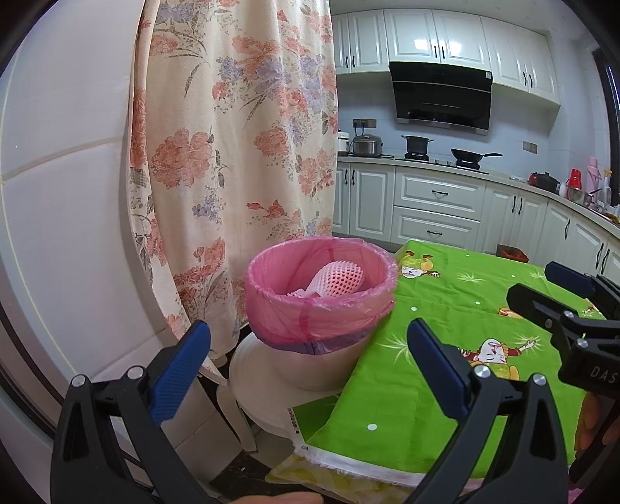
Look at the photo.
What is the Euclidean distance between the white stool @ (256,388) and the spot at (247,435)?
32.1cm

Can you tell how far the spot at (157,287) is from the camera?
29.5cm

Now determine: the translucent pink plastic bag @ (322,310) or the white stool @ (256,388), which is farther from the camera?
the white stool

is the spot at (197,279) more distant from the lens than the black range hood @ (442,97)
Answer yes or no.
no

The spot at (437,221) — depth?
166.9cm

